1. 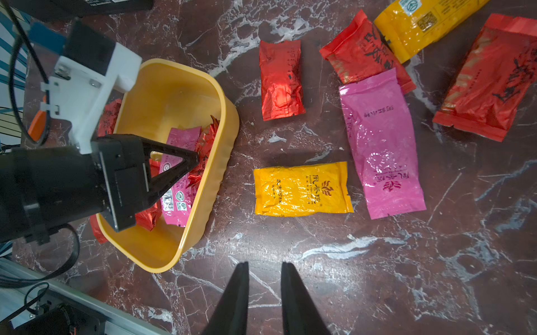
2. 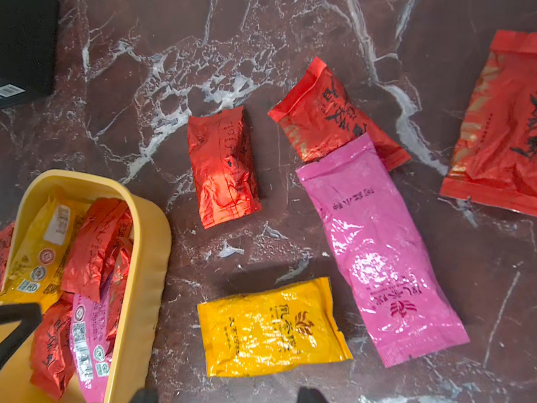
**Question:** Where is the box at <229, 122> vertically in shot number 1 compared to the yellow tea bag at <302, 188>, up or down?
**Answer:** up

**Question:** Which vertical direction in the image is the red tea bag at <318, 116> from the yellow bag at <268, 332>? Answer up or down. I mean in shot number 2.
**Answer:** up

